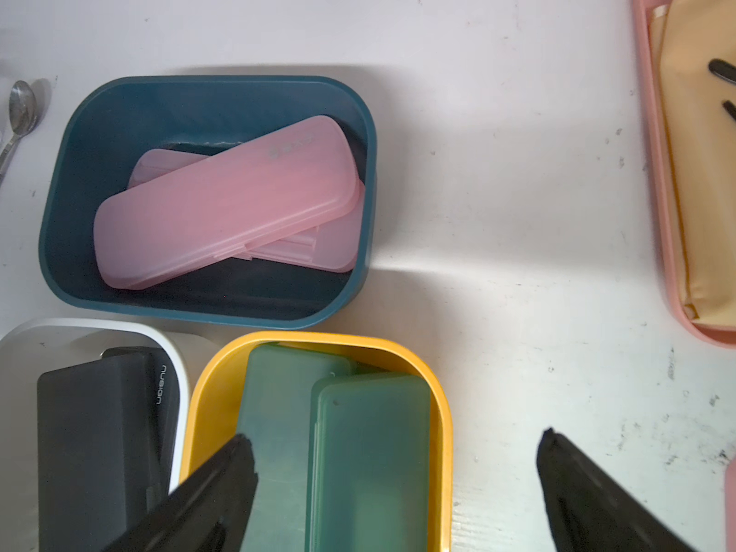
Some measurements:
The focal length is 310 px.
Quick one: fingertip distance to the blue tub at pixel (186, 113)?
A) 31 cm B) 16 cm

A

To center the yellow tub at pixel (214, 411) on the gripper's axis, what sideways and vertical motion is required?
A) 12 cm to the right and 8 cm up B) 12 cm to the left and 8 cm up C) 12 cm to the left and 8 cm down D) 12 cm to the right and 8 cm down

C

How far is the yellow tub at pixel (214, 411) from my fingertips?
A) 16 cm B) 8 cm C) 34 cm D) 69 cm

A

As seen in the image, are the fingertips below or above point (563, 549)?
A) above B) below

A

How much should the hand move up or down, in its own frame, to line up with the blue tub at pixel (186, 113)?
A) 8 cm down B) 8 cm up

B

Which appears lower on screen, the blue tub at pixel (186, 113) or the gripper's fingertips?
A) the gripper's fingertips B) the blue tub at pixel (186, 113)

A

